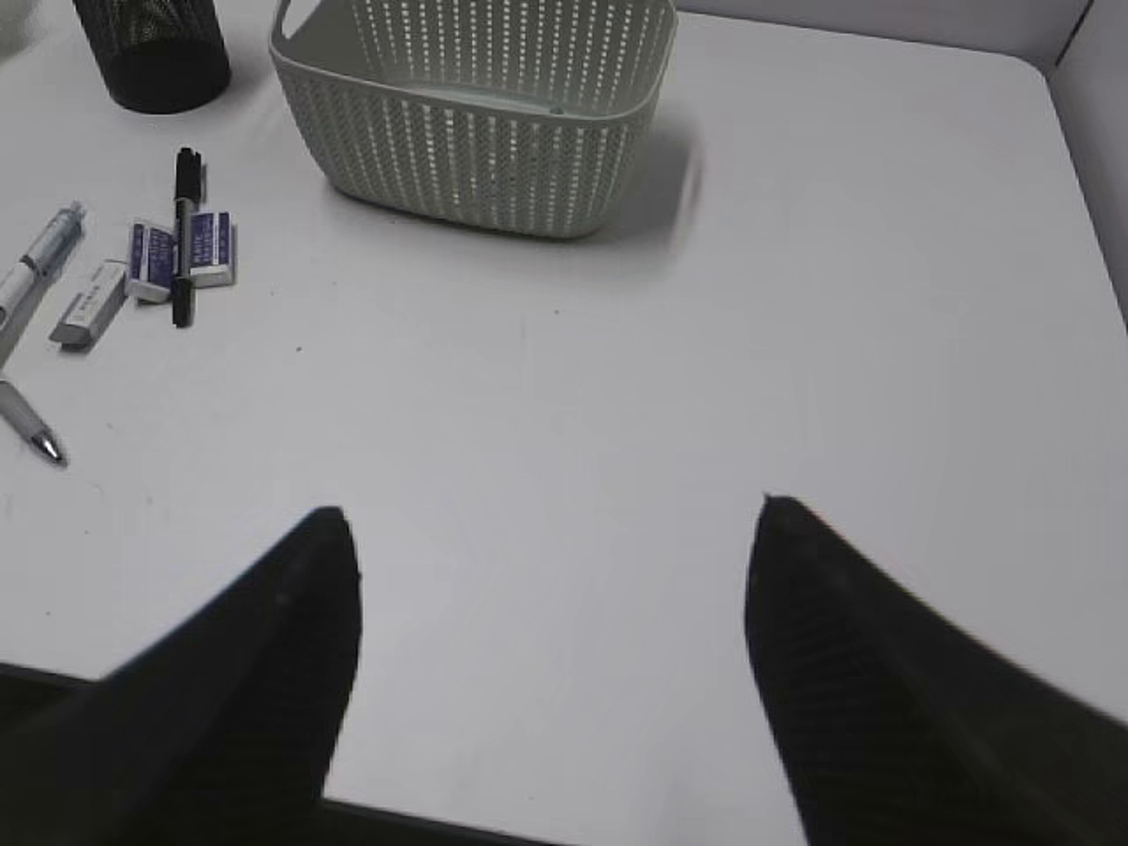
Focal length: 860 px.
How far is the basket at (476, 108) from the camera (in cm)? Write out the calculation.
Real size ~ 18.9 cm
Opposite edges: (295, 119), (651, 119)
Apparent size = 651 - 295 = 356 px
Distance = focal length * real size / apparent size = 860 * 18.9 / 356 = 45.7 cm
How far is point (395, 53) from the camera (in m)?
0.560
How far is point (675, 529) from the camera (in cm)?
37.7
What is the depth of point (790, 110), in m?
0.586
